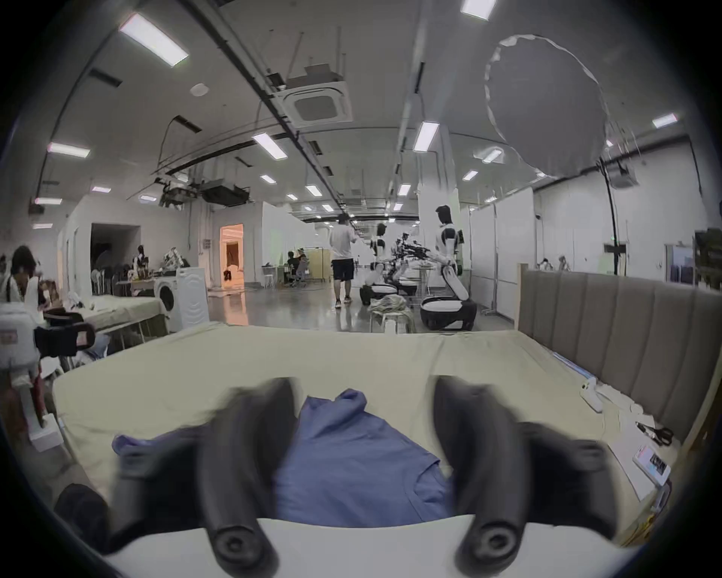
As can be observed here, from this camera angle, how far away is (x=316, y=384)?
0.601 meters

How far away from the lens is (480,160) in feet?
21.034

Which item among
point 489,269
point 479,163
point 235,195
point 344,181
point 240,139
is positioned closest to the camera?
point 489,269

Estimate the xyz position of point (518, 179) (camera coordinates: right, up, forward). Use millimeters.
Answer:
(6933, 4831, 6902)

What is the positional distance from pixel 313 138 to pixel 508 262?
22.659 ft

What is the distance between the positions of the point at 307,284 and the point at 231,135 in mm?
5562

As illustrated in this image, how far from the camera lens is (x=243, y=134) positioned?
4459 mm

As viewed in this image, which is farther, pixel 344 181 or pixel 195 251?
pixel 344 181

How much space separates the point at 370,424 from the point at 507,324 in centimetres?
292.7

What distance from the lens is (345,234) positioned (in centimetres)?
392.5

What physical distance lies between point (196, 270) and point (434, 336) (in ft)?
9.661

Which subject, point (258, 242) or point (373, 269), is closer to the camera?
point (373, 269)

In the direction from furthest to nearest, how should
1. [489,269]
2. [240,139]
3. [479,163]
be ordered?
[479,163] > [240,139] > [489,269]

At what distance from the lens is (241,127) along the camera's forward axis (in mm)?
4178

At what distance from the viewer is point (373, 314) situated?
67.55 inches

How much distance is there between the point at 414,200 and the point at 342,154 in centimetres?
348.7

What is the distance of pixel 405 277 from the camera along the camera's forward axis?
5.536 metres

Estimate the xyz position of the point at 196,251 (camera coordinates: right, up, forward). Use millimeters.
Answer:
(-5694, 1309, 5915)

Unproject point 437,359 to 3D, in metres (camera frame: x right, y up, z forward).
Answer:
(0.295, -0.271, 0.766)

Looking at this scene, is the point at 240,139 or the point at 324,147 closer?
the point at 240,139

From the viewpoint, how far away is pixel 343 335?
3.520 ft

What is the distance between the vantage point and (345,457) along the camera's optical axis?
1.066ft

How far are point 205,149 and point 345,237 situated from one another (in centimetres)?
589.6
